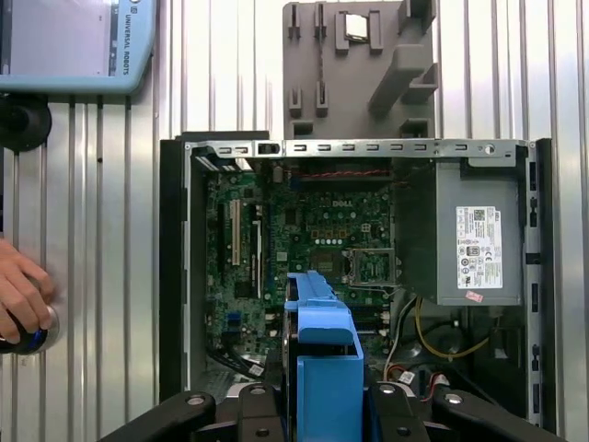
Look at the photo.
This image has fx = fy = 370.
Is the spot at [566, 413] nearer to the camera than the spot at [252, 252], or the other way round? the spot at [252, 252]
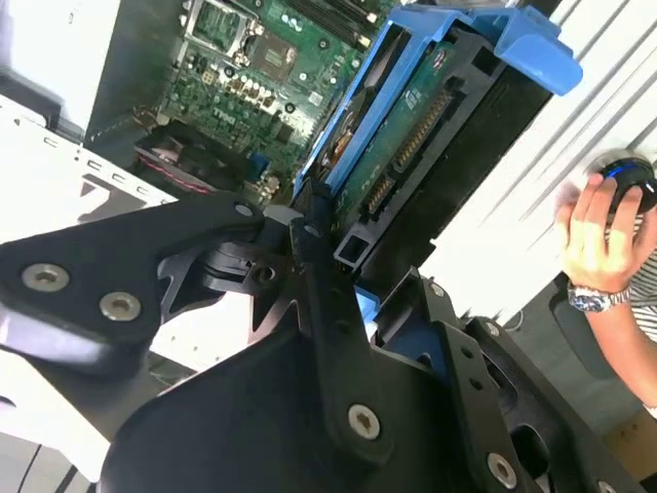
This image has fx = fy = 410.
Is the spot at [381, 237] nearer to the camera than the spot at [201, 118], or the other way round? the spot at [381, 237]
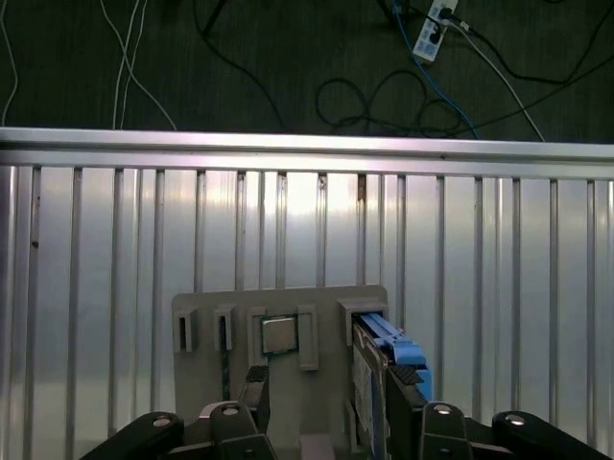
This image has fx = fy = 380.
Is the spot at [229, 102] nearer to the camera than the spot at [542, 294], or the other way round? the spot at [542, 294]
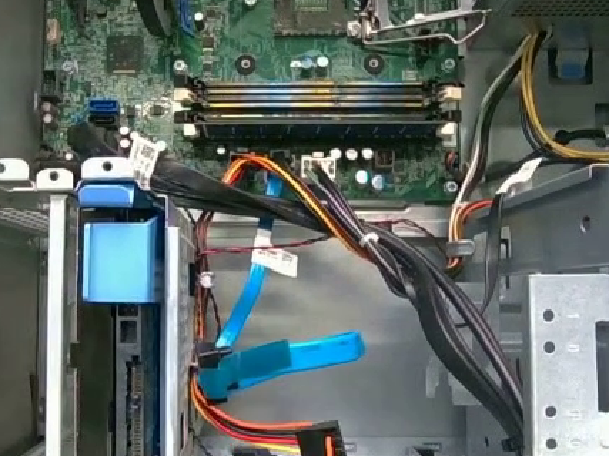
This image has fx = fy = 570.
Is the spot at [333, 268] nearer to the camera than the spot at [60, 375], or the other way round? the spot at [60, 375]
